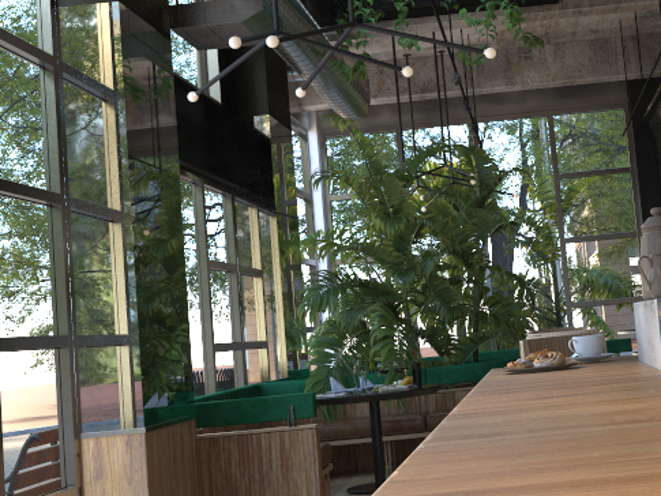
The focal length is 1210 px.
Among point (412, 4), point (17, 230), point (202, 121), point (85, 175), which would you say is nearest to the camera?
point (17, 230)

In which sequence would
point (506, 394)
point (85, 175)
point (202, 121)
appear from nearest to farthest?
point (506, 394) → point (85, 175) → point (202, 121)

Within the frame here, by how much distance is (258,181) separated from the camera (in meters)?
11.3

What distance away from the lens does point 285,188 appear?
38.5ft

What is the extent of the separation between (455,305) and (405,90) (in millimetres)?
4316

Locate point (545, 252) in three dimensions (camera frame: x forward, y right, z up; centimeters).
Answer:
(1496, 269, -6)

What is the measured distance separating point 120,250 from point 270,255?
13.1 feet

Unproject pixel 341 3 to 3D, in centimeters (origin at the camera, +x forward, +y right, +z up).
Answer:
(1048, 9, 212)

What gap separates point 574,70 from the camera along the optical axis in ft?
46.5

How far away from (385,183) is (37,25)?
186 inches

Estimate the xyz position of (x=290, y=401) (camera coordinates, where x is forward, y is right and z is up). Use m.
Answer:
(8.08, -0.24, -1.00)

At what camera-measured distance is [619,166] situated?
1486cm

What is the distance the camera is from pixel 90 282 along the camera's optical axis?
7.27m

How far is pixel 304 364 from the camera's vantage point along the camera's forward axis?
1191cm

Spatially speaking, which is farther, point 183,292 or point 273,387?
point 273,387

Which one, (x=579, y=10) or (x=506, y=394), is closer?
(x=506, y=394)

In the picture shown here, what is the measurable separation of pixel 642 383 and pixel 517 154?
1318 cm

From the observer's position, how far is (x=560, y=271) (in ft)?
48.9

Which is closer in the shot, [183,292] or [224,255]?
[183,292]

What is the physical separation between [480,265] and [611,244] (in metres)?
3.74

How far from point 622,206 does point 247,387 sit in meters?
6.29

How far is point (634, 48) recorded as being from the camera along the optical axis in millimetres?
14052

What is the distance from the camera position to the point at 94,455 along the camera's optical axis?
7.20m
